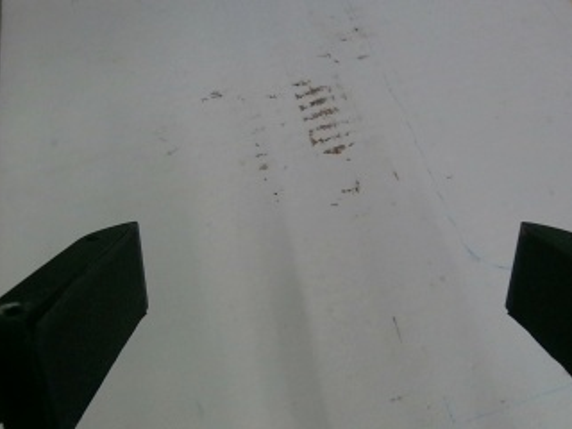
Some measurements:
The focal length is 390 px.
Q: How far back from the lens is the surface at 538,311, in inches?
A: 3.4 in
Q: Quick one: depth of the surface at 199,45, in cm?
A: 32.2 cm
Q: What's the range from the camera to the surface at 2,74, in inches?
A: 12.0 in
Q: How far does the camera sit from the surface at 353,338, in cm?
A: 23.5 cm
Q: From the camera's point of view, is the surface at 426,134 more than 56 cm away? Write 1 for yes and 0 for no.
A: 0
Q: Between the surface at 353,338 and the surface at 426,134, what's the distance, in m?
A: 0.162 m
